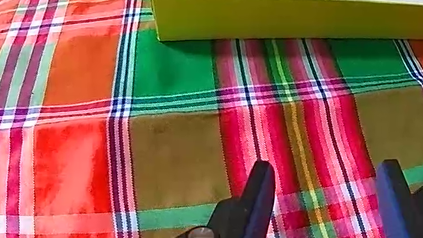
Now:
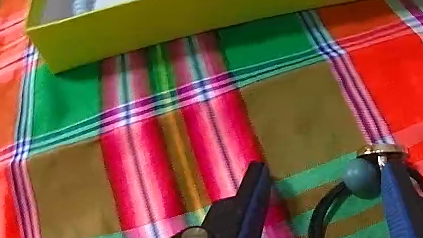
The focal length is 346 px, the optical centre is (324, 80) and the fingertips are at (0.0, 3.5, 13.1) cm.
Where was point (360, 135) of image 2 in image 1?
out of view
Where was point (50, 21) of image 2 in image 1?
out of view
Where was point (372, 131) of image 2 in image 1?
out of view
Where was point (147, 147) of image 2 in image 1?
[267, 129]
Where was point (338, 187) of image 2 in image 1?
out of view
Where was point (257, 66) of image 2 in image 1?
[364, 78]
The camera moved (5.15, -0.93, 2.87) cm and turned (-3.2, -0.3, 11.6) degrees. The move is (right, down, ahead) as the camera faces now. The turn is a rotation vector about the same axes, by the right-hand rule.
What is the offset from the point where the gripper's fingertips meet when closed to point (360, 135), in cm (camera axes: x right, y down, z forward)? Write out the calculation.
In image 1: out of view, so can't triangulate
Depth ≈ 14.3 cm
Right of the camera = (x − centre x) × depth / focal length = (360 − 324) × 14.3 / 346 = 1.5 cm
Down from the camera = (y − centre y) × depth / focal length = (135 − 80) × 14.3 / 346 = 2.3 cm
From the fingertips = (right, down, depth) − fingertips = (1.5, 2.3, 14.3) − (0.0, 3.5, 13.1) = (1.5, -1.2, 1.2) cm
Would closing now pinch that exact spot? no
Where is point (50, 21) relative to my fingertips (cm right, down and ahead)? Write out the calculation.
In image 1: out of view, so can't triangulate
Depth ≈ 14.2 cm
Right of the camera ≈ -14.8 cm
Down from the camera ≈ -3.2 cm
From the fingertips = (right, down, depth) − fingertips = (-14.8, -3.2, 14.2) − (0.0, 3.5, 13.1) = (-14.8, -6.7, 1.1) cm
Would closing now pinch that exact spot? no
